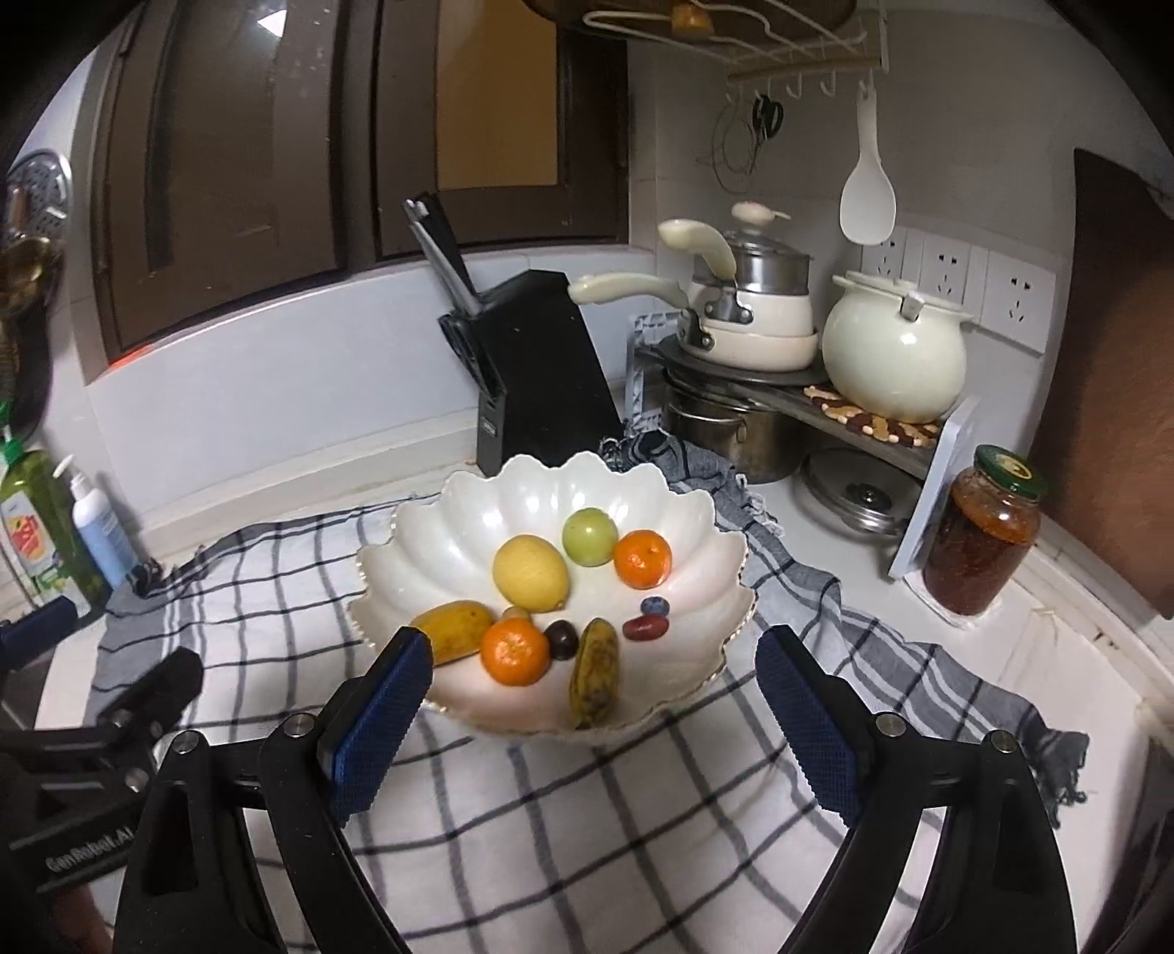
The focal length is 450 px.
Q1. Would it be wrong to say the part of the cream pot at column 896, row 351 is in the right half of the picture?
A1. no

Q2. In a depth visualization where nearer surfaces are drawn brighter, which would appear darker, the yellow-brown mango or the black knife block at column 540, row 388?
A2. the black knife block

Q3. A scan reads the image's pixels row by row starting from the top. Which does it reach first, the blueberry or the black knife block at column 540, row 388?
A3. the black knife block

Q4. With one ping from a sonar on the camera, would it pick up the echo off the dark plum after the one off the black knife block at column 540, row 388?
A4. no

